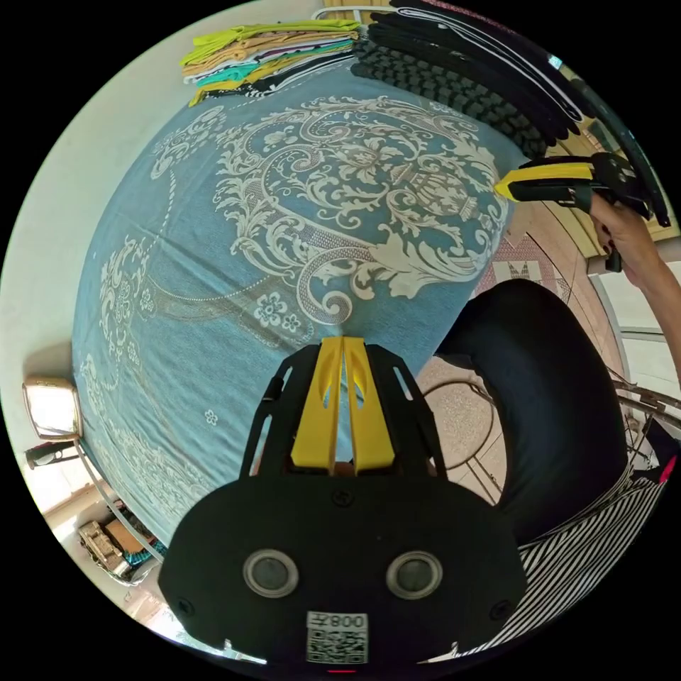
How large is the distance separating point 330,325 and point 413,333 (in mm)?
148

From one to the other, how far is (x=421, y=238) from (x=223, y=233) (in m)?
0.40

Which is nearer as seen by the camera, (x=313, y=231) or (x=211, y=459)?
(x=313, y=231)

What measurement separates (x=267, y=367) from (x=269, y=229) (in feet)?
0.88

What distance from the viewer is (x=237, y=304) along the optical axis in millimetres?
359

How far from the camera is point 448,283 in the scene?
1.051 ft

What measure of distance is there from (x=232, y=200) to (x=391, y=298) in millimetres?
398

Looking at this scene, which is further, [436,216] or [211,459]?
[211,459]

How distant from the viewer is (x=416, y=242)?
12.35 inches

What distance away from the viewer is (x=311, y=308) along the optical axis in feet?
1.15

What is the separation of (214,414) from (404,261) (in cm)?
52.4

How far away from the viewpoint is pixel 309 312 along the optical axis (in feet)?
1.15

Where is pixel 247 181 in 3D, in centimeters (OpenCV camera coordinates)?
(-20.7, -35.9, 31.4)

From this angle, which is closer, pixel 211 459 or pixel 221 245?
pixel 221 245

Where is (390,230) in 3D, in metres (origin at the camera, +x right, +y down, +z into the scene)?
(0.085, -0.205, 0.313)

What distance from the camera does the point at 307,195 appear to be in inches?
12.29

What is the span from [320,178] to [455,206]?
0.27m

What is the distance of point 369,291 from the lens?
337mm

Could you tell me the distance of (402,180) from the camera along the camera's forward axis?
0.29 metres

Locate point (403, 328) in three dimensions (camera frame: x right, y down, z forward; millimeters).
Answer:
(108, -32, 346)

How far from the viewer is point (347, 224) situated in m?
0.32
